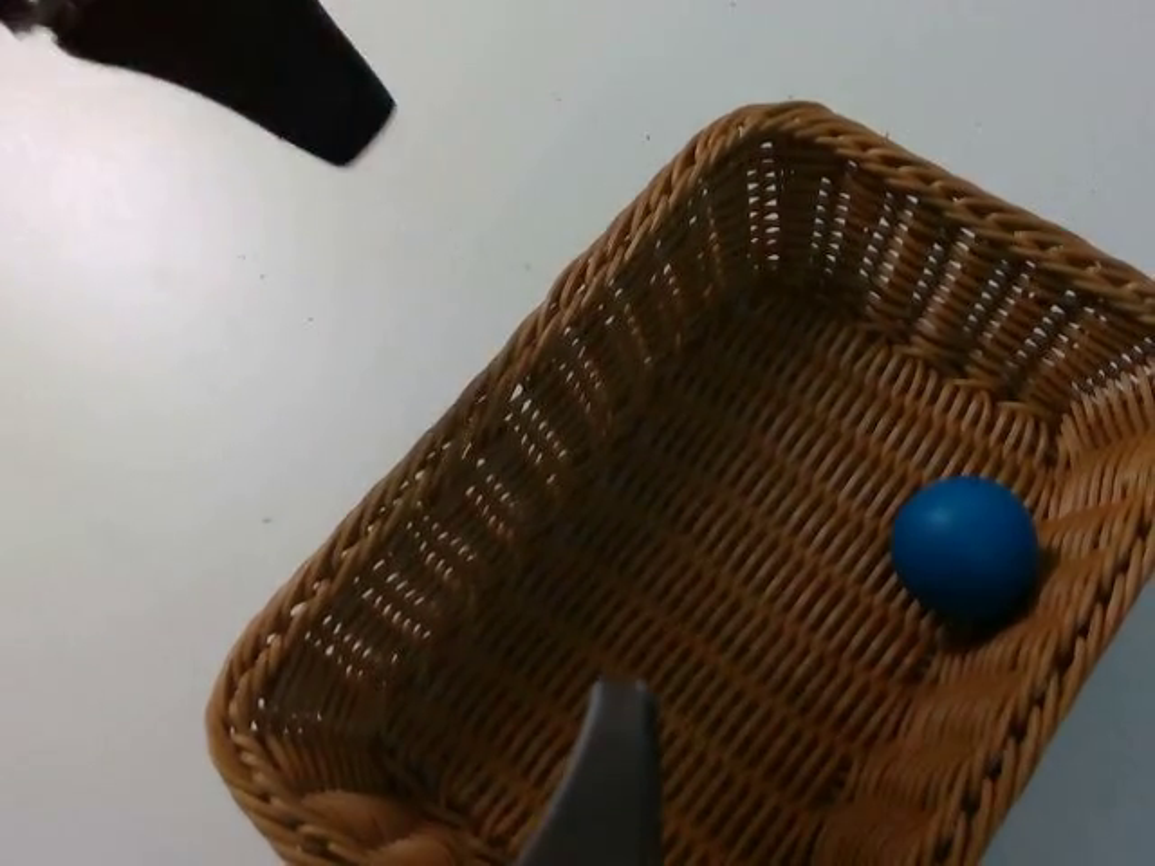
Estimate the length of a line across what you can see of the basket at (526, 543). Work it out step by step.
Real size ≈ 20.0 cm
Edges: (451, 409), (1036, 763)
Size in pixels = sqrt((1036 - 451)^2 + (763 - 409)^2) = 684 px
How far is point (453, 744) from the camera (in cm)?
36.4
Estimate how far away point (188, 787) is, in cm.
37.0
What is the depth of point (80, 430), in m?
0.432
